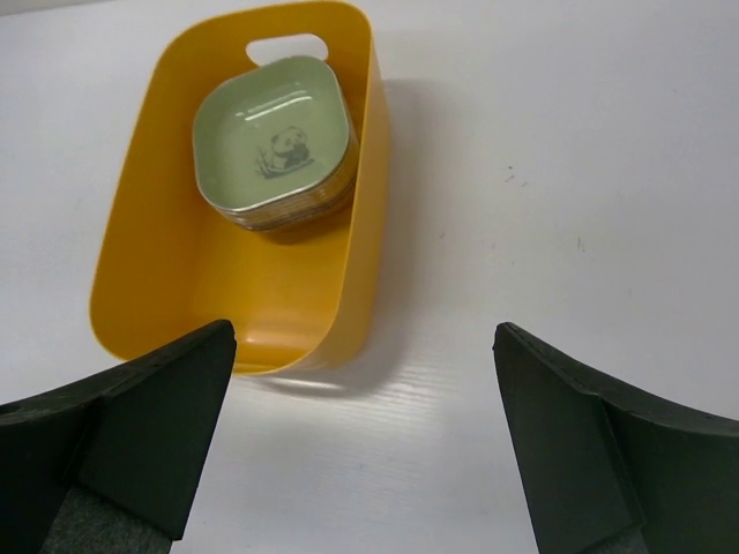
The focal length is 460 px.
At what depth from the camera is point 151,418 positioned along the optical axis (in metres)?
0.096

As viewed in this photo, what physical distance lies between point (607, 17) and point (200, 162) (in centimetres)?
41.4

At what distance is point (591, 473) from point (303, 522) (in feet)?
1.142

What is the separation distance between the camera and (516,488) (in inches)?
13.27

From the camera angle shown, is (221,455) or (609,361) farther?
(221,455)

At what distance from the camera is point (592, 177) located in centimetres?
39.4

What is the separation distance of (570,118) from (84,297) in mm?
534

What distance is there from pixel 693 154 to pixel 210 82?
447 mm

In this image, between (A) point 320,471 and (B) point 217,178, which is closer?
(A) point 320,471

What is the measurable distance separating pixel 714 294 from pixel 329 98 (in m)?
0.354

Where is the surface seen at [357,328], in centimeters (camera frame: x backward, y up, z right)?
(-35.5, -4.3, -1.7)

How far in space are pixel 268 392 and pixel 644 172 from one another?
0.381 meters

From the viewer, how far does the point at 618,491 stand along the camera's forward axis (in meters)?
0.071

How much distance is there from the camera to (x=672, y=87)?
1.315 feet

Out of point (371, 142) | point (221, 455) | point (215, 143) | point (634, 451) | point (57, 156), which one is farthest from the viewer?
point (57, 156)

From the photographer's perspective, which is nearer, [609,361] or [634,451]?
[634,451]

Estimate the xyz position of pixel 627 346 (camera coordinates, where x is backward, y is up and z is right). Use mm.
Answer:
(-348, -57, 192)

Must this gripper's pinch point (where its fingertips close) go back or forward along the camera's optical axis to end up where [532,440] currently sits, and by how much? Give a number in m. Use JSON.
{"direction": "back", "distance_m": 0.038}

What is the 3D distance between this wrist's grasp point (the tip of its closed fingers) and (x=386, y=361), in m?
0.248

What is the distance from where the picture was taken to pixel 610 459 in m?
0.074

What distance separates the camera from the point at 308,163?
41.1 cm

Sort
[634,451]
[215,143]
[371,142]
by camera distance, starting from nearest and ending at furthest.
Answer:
[634,451] < [371,142] < [215,143]

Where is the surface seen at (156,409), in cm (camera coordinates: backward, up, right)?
(-9.8, -2.9, -4.9)

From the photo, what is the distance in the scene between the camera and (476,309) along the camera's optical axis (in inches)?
15.14

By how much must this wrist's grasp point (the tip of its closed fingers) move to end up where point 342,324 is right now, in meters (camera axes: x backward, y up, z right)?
(-0.161, -0.016, -0.020)

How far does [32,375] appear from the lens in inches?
18.84

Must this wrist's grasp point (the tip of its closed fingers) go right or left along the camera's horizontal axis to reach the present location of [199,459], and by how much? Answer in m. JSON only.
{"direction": "left", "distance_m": 0.043}
